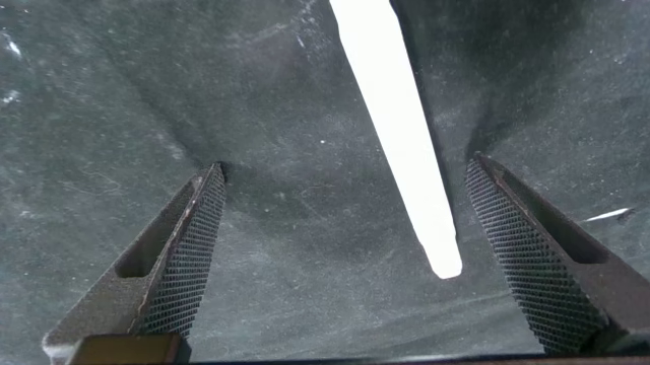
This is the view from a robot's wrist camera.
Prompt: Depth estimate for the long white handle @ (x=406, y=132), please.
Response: 11.1 cm.

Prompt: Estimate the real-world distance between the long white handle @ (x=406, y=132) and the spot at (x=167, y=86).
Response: 7.6 cm.

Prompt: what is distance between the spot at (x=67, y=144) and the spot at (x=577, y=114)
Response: 17.0 cm.

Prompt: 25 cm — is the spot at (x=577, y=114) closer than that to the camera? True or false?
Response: True.

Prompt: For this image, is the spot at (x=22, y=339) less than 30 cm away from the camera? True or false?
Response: True.

